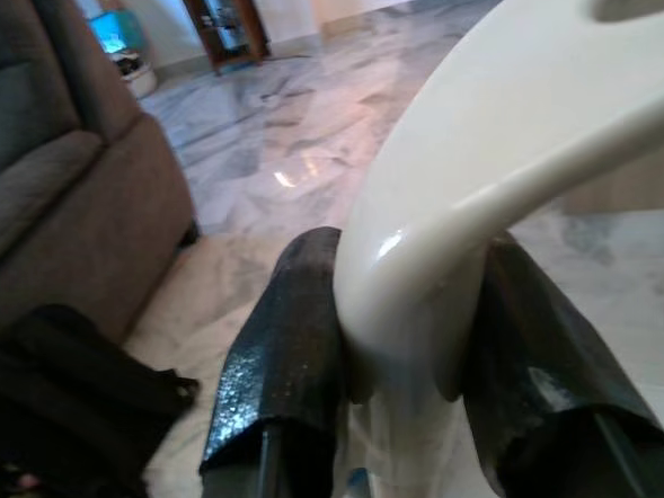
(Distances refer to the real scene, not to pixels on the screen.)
Input: Judging from the image, how far is the spot at pixel 590,273 from the spot at pixel 379,340?
Output: 1117 millimetres
Input: Judging from the image, how far is the spot at pixel 3,450 from the spot at pixel 51,353?
Output: 186 millimetres
Input: Judging from the image, how far is the spot at pixel 432,385 from the spot at pixel 636,330?
Output: 1031 millimetres
Input: Is the spot at pixel 432,385 nearer the camera than the spot at pixel 590,273 is?
Output: yes
Input: What depth does the camera see the spot at pixel 51,353 at?
Output: 899 millimetres
Input: Say whether the spot at pixel 592,104 sits closer to the lens than the spot at pixel 636,330 does.
Output: yes
Input: Please tell me the depth of the spot at pixel 3,450 as seen from the camera.
Output: 861 millimetres
